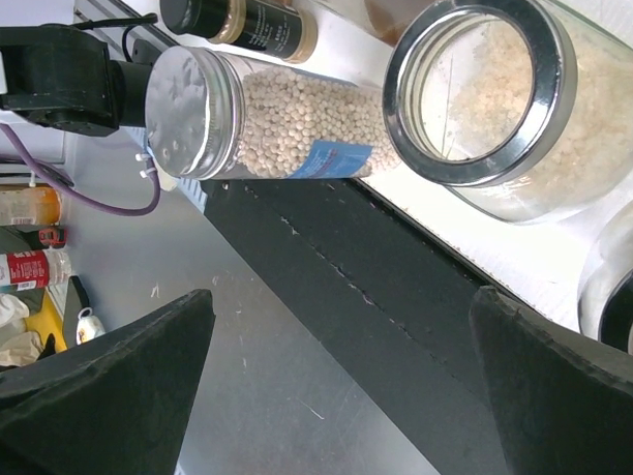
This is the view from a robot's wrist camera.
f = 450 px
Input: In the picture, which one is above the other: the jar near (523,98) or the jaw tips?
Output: the jar near (523,98)
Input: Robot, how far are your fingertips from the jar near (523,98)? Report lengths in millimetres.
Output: approximately 88 millimetres
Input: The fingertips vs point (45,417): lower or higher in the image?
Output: higher
